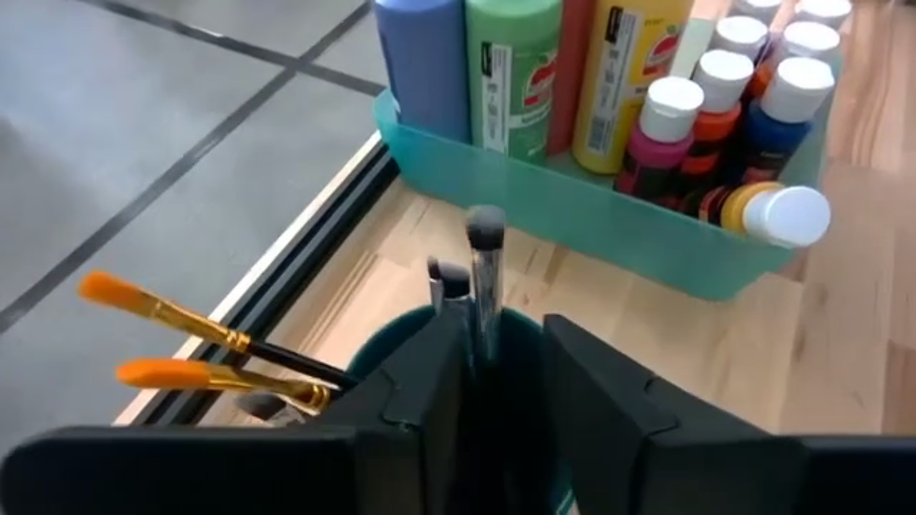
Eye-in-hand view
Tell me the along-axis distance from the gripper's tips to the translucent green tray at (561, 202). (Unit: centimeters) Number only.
16.7
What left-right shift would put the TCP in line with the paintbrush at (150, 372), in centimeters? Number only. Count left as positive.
7.8
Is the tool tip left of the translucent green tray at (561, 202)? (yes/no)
Yes
